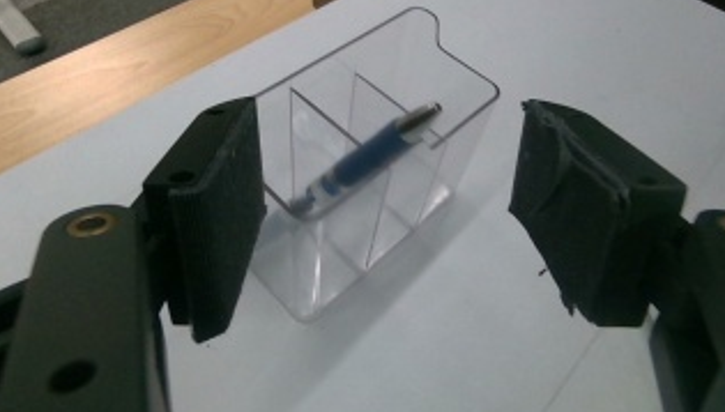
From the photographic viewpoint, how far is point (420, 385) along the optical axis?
24.2 centimetres

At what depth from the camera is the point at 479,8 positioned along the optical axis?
1.392ft

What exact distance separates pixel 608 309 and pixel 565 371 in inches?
7.38

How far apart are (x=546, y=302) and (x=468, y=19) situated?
0.830ft

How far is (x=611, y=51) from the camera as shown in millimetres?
410

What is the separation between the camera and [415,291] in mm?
269

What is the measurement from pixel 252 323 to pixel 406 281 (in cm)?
8.3

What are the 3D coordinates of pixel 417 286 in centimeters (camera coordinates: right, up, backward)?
(2.9, -4.3, -27.1)

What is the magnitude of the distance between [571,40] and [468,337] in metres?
0.284

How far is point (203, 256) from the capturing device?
81 millimetres

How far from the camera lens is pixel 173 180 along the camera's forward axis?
3.14 inches

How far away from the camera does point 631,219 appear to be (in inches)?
3.08

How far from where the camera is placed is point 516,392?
245 millimetres

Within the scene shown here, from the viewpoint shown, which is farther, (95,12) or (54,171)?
(95,12)

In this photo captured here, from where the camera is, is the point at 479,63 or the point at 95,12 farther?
the point at 95,12

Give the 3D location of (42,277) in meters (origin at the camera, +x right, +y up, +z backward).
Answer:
(-0.041, -0.009, -0.063)
